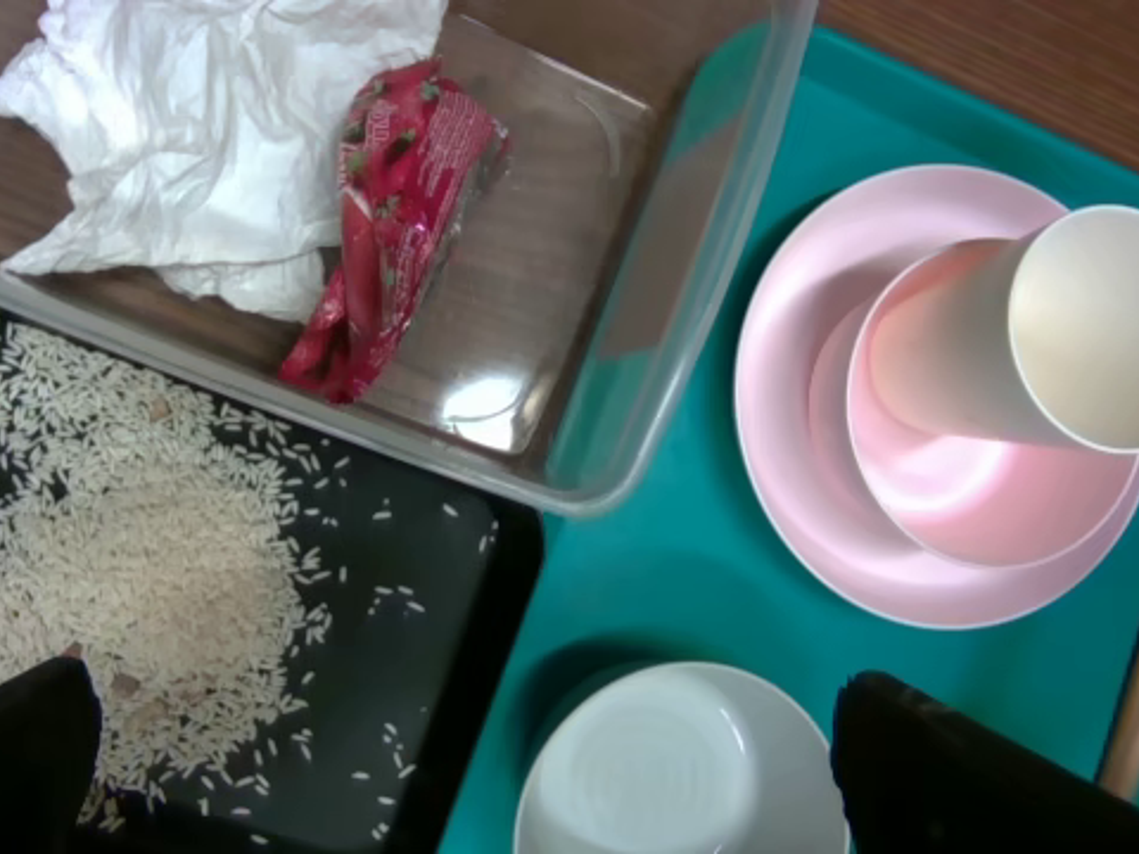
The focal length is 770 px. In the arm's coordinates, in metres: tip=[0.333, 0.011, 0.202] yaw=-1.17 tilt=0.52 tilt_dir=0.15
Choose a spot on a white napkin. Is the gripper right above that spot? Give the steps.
White napkin: at (186, 93)
Spot straight below the gripper: (393, 538)
Gap right in the picture ≈ -0.074 m
Gap up in the picture ≈ 0.154 m
Picture right, in the arm's axes = (cos(yaw), sin(yaw)) = (cos(-1.17), sin(-1.17)) = (0.390, -0.921)
Picture up, in the arm's axes = (-sin(yaw), cos(yaw)) = (0.921, 0.390)
Move = gap right * picture right + gap up * picture up = -0.074 * (0.390, -0.921) + 0.154 * (0.921, 0.390) = (0.113, 0.128) m
Goal = tip + move = (0.333, 0.011) + (0.113, 0.128) = (0.446, 0.139) m
Distance to move = sqrt(0.113^2 + 0.128^2) = 0.171 m
Lined up (within 0.02 m)? 0.171 >= 0.02, so no
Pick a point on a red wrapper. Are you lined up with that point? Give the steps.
Red wrapper: at (423, 141)
Spot straight below the gripper: (393, 538)
Gap right in the picture ≈ 0.007 m
Gap up in the picture ≈ 0.138 m
Picture right, in the arm's axes = (cos(yaw), sin(yaw)) = (cos(-1.17), sin(-1.17)) = (0.390, -0.921)
Picture up, in the arm's axes = (-sin(yaw), cos(yaw)) = (0.921, 0.390)
Move = gap right * picture right + gap up * picture up = 0.007 * (0.390, -0.921) + 0.138 * (0.921, 0.390) = (0.130, 0.047) m
Goal = tip + move = (0.333, 0.011) + (0.130, 0.047) = (0.463, 0.058) m
Distance to move = sqrt(0.130^2 + 0.047^2) = 0.138 m
Lined up (within 0.02 m)? 0.138 >= 0.02, so no
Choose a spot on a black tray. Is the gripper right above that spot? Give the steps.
Black tray: at (406, 672)
Spot straight below the gripper: (393, 538)
Gap right in the picture ≈ 0.006 m
Gap up in the picture ≈ -0.052 m
Picture right, in the arm's axes = (cos(yaw), sin(yaw)) = (cos(-1.17), sin(-1.17)) = (0.390, -0.921)
Picture up, in the arm's axes = (-sin(yaw), cos(yaw)) = (0.921, 0.390)
Move = gap right * picture right + gap up * picture up = 0.006 * (0.390, -0.921) + (-0.052) * (0.921, 0.390) = (-0.046, -0.026) m
Goal = tip + move = (0.333, 0.011) + (-0.046, -0.026) = (0.287, -0.015) m
Distance to move = sqrt((-0.046)^2 + (-0.026)^2) = 0.053 m
Lined up (within 0.02 m)? 0.053 >= 0.02, so no
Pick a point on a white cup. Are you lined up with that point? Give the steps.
White cup: at (1054, 347)
Spot straight below the gripper: (393, 538)
Gap right in the picture ≈ 0.222 m
Gap up in the picture ≈ 0.071 m
Picture right, in the arm's axes = (cos(yaw), sin(yaw)) = (cos(-1.17), sin(-1.17)) = (0.390, -0.921)
Picture up, in the arm's axes = (-sin(yaw), cos(yaw)) = (0.921, 0.390)
Move = gap right * picture right + gap up * picture up = 0.222 * (0.390, -0.921) + 0.071 * (0.921, 0.390) = (0.152, -0.177) m
Goal = tip + move = (0.333, 0.011) + (0.152, -0.177) = (0.485, -0.166) m
Distance to move = sqrt(0.152^2 + (-0.177)^2) = 0.233 m
Lined up (within 0.02 m)? 0.233 >= 0.02, so no
